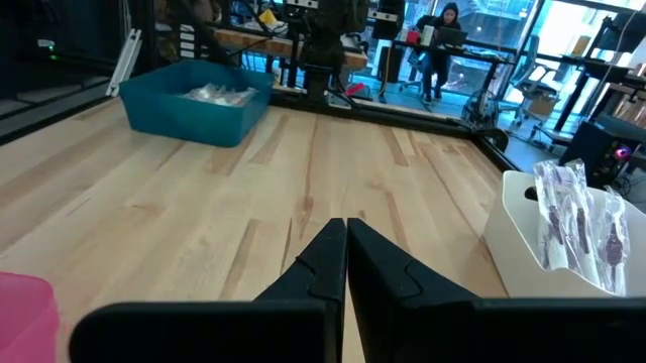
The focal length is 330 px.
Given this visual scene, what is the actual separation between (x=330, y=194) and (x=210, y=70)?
0.419 metres

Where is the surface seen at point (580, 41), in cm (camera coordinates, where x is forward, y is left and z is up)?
(349.1, -279.5, 147.8)

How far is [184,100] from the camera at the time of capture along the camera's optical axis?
459mm

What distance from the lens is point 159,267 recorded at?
0.903ft

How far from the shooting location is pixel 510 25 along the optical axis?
3.824 meters

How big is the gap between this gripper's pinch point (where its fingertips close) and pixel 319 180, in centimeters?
34.6

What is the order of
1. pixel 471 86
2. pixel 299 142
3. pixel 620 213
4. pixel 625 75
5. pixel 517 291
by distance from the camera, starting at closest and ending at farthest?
pixel 517 291, pixel 620 213, pixel 299 142, pixel 625 75, pixel 471 86

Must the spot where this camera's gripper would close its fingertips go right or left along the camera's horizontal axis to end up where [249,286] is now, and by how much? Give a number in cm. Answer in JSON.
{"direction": "left", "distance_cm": 7.0}

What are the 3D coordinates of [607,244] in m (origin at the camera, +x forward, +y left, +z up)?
(0.300, -0.265, -0.061)

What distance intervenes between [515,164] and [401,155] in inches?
8.31

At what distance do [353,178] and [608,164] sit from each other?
3.427 meters

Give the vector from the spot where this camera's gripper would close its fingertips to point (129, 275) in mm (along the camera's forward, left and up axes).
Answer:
(154, 165, -60)

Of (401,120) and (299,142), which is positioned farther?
(401,120)

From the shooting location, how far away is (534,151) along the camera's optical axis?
352.8 centimetres

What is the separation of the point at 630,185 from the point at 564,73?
1.545 metres

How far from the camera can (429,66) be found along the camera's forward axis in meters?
3.941

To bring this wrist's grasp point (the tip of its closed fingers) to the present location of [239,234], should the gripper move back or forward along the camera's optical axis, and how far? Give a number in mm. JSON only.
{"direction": "forward", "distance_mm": 220}

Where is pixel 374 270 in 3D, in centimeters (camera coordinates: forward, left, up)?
(7.2, -1.2, -2.0)

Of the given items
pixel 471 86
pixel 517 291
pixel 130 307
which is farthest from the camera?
pixel 471 86

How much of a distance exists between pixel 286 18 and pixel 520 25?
4367 millimetres

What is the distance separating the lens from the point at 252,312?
0.035 metres

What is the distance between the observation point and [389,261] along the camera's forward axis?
0.242ft

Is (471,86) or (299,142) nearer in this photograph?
(299,142)

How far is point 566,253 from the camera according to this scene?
28.8 cm

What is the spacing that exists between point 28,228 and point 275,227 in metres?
0.220

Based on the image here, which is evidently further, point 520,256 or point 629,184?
point 629,184

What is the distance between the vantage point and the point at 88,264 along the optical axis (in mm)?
265
